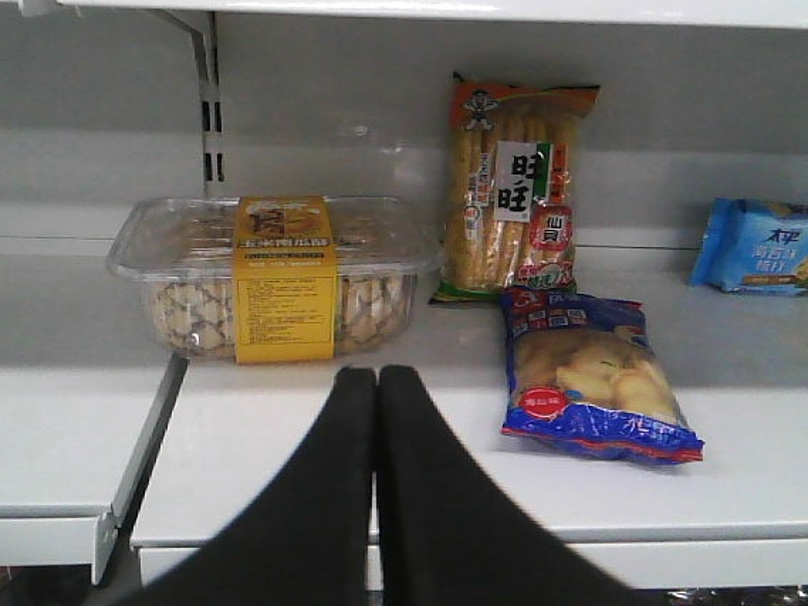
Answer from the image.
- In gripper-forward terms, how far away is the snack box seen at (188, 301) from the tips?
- 35.7 centimeters in the pointing direction.
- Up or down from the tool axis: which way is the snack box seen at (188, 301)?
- You'd move down.
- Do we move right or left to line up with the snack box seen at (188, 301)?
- That's left.
